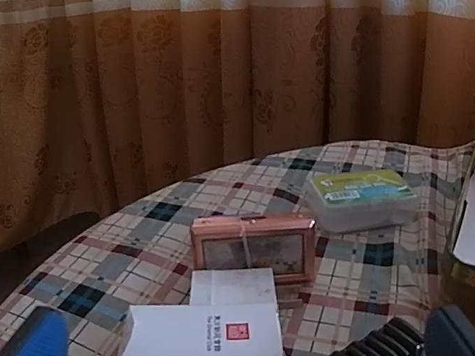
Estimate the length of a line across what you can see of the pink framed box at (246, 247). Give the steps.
Actual size ≈ 7.5 cm
Edge pixels: (189, 243), (315, 252)
Size in the image = √((315 − 189)² + (252 − 243)²) = 126 px
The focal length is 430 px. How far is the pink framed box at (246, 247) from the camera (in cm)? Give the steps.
Distance = focal length × actual size / size in the image = 430 × 7.5 / 126 = 25.6 cm
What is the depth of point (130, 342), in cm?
18.9
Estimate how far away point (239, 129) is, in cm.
80.1
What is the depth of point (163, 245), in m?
0.292
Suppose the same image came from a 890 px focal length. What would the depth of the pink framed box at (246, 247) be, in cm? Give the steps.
Distance = focal length × actual size / size in the image = 890 × 7.5 / 126 = 53.0 cm
